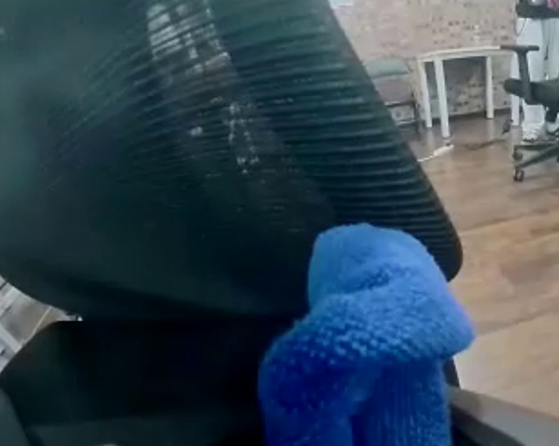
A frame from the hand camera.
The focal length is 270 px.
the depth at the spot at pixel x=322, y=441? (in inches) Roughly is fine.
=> 2 inches.
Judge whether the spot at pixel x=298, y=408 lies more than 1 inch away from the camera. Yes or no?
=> Yes.
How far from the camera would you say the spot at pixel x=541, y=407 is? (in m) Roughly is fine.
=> 0.37 meters.
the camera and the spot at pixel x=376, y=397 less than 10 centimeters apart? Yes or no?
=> Yes.
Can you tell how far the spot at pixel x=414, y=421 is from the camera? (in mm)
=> 49 millimeters.
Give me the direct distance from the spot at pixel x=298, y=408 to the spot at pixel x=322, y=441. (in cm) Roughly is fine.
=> 1 centimeter.
